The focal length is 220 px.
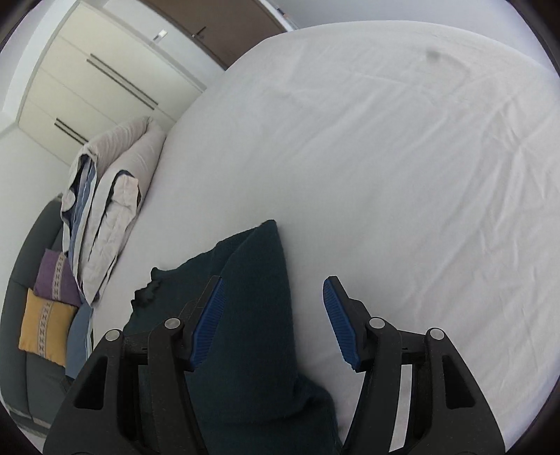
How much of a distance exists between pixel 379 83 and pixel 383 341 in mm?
255

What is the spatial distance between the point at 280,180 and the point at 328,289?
15.8 centimetres

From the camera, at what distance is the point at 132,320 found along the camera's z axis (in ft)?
1.123

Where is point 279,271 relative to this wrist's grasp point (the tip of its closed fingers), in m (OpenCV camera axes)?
(0.002, -0.001, 0.044)

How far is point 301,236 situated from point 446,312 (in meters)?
0.132

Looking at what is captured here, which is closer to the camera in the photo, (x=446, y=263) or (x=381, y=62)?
(x=446, y=263)

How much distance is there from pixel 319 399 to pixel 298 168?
21.3 cm

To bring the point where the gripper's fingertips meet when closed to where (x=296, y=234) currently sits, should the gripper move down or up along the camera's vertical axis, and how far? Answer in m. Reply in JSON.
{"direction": "up", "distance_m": 0.031}

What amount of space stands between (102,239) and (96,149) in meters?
0.347

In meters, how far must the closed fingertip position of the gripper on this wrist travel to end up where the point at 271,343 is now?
0.052

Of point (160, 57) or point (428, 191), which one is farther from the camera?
point (160, 57)

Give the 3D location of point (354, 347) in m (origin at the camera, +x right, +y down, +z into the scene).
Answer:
(0.029, 0.044, 0.067)

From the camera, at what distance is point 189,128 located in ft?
2.444

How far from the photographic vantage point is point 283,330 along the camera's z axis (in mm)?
148

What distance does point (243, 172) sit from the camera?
30.3 centimetres

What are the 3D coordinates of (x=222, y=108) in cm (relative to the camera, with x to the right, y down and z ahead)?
(-15.7, -35.1, 56.2)

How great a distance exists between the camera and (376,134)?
174mm

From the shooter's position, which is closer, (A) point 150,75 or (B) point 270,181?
(B) point 270,181

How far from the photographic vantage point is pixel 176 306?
0.853ft

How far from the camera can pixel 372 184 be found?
161mm

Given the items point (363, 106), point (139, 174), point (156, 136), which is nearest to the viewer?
point (363, 106)

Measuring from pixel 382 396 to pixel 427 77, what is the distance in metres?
0.266

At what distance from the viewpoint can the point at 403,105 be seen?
15.8 centimetres

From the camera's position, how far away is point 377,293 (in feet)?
0.421

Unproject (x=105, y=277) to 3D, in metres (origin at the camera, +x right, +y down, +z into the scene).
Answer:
(-0.714, 0.210, 0.697)

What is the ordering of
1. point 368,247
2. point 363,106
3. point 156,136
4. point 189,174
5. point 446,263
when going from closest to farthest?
point 446,263 < point 368,247 < point 363,106 < point 189,174 < point 156,136

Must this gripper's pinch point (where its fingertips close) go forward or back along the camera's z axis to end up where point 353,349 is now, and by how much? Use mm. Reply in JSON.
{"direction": "back", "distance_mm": 61}
